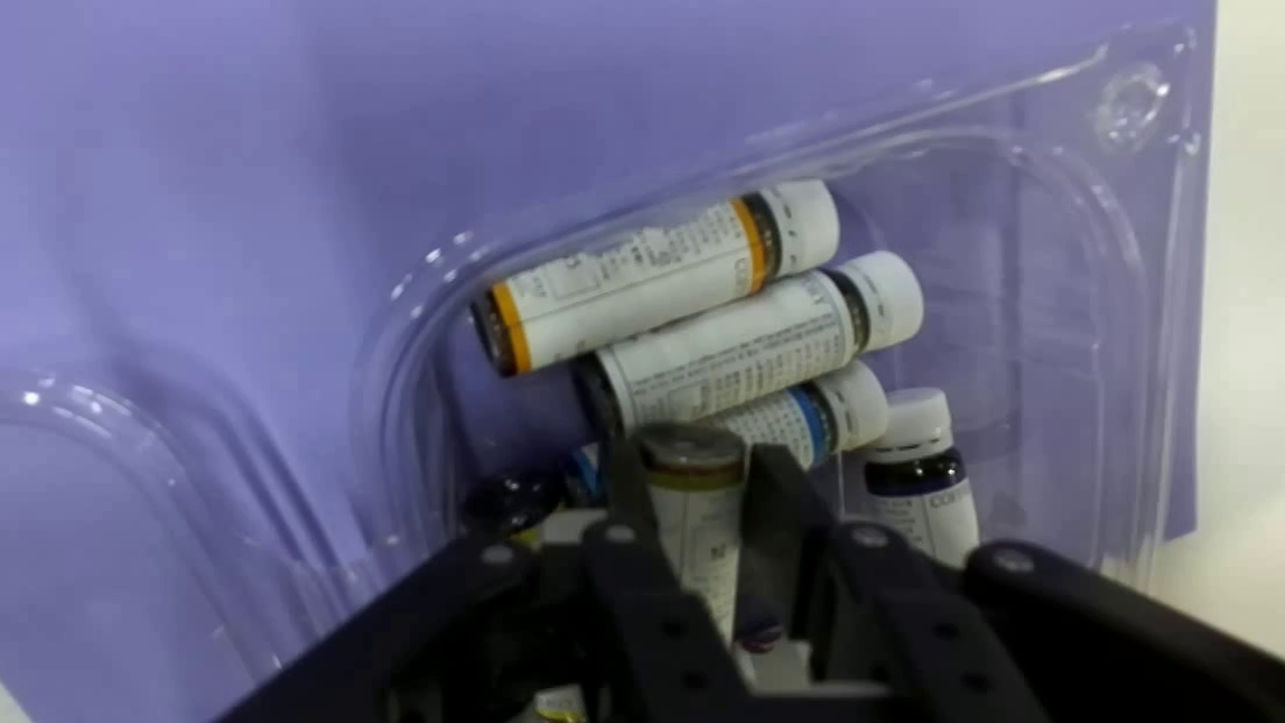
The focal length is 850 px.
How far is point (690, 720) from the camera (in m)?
0.081
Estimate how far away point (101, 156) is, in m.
0.162
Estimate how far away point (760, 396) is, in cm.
20.0
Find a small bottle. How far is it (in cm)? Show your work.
Position in the image: (915, 461)
Endpoints: (867, 490), (965, 471)
Span in pixels = √((965 − 867)² + (490 − 471)²) = 100 px
Actual span ≈ 2.4 cm
Distance = focal length × actual span / span in pixels = 850 × 2.4 / 100 = 20.4 cm
